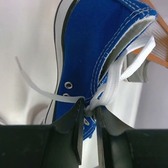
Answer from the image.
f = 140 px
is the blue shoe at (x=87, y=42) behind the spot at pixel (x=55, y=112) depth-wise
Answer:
No.
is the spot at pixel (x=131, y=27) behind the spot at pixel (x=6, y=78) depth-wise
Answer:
No.
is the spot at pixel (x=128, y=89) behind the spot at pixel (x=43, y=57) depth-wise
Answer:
Yes.
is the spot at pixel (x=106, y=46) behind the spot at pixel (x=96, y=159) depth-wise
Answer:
No.
